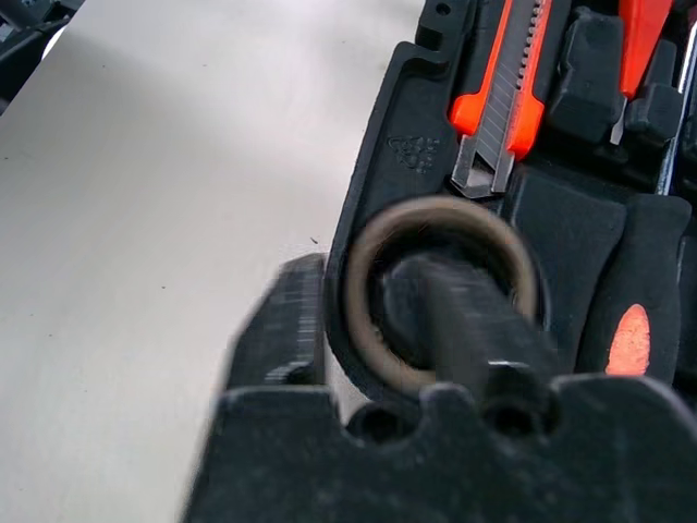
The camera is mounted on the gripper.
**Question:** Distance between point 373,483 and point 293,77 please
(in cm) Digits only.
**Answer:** 15.2

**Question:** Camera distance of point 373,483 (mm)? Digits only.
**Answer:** 51

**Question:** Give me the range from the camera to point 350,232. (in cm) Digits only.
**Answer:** 11.7

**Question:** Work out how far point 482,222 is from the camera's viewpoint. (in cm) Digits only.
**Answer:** 11.5

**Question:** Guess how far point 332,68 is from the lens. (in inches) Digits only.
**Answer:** 6.6

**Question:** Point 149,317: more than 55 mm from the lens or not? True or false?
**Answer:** True

